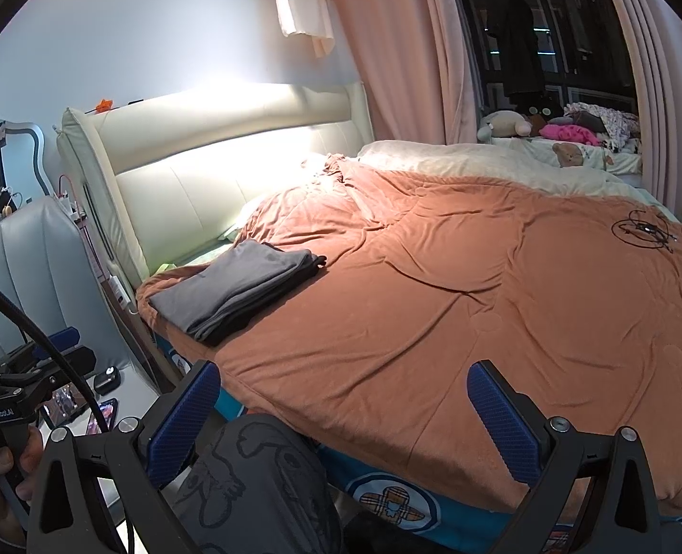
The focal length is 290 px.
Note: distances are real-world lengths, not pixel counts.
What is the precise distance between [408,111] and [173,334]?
1741 millimetres

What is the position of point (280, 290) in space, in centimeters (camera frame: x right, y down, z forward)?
(-11.1, 2.4, 54.5)

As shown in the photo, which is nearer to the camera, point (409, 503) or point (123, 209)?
point (409, 503)

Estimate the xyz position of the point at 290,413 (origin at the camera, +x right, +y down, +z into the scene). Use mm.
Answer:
(-60, 161, 329)

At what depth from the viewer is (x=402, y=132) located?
170.3 cm

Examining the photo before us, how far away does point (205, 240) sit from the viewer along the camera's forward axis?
3.106 feet

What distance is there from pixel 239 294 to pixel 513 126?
162.2 cm

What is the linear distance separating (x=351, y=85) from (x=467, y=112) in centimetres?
72.5

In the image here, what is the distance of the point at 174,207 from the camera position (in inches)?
33.63

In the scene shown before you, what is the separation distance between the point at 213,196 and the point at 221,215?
0.07m

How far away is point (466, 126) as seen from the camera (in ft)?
4.83

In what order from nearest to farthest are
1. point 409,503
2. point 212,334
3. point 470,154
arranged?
1. point 409,503
2. point 212,334
3. point 470,154

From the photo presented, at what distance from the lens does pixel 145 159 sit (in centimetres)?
79.9

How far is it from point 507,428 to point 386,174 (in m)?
1.08

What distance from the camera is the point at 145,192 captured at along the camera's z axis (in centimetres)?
76.9

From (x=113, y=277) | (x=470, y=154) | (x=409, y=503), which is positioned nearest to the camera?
(x=409, y=503)

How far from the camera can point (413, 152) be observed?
1.08 m

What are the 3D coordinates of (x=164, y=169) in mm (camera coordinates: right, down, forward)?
(-584, -358, 834)

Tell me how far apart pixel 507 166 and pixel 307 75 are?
155.5cm

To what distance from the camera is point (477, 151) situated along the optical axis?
3.287 ft

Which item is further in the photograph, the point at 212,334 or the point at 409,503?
the point at 212,334

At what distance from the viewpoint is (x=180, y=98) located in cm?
87.2

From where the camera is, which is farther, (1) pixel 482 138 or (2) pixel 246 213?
(1) pixel 482 138
